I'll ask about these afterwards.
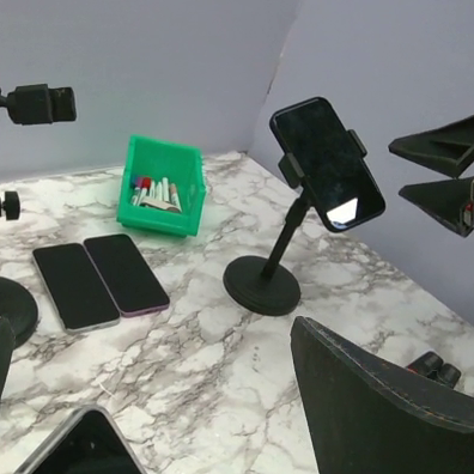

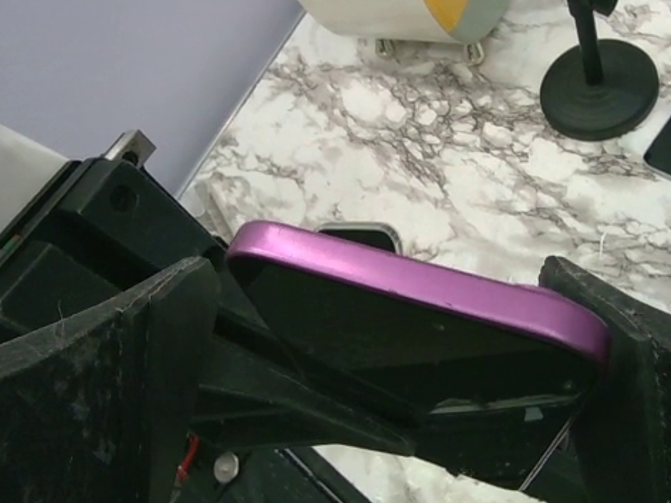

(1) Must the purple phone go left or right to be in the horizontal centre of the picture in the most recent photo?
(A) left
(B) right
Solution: (A) left
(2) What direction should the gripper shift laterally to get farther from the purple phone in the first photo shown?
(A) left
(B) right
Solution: (B) right
